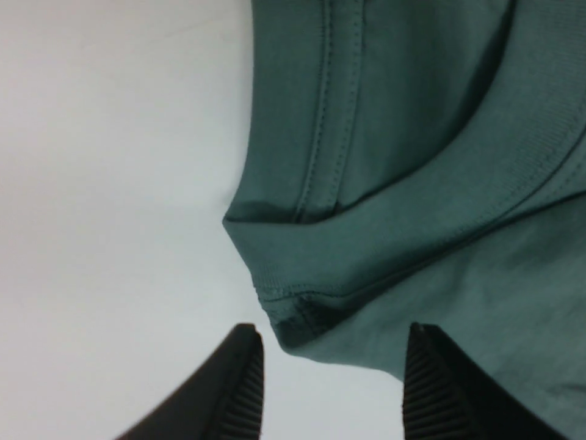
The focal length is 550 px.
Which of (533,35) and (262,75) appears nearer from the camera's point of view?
(533,35)

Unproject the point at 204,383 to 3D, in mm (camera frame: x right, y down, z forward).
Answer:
(-14, 26, 90)

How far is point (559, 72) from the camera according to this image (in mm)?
129

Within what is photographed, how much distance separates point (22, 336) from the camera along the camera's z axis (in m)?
0.24

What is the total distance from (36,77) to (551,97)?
0.504 feet

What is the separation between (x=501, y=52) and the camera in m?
0.13

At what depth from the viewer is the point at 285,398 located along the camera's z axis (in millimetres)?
203

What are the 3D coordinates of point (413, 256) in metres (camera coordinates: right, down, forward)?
(0.036, 0.011, 0.161)

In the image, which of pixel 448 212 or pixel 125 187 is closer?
pixel 448 212

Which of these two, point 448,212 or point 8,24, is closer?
point 448,212

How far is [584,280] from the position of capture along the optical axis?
0.15m

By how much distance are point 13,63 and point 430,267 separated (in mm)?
146

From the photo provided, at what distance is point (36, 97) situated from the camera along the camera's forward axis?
18.6 cm

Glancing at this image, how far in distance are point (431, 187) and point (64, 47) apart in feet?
0.39

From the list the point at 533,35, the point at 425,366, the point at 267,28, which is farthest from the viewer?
the point at 267,28

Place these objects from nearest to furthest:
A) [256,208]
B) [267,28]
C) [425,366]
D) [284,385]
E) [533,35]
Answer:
[425,366], [533,35], [267,28], [256,208], [284,385]

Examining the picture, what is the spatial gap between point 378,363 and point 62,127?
12.9 centimetres

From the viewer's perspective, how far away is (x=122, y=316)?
0.701 ft

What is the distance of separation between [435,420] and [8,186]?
177mm

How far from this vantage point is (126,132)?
7.03 inches

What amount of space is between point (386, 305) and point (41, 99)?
129 mm

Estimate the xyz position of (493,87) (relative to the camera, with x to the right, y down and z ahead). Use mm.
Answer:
(49, -33, 134)

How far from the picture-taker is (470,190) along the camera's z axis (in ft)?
0.48
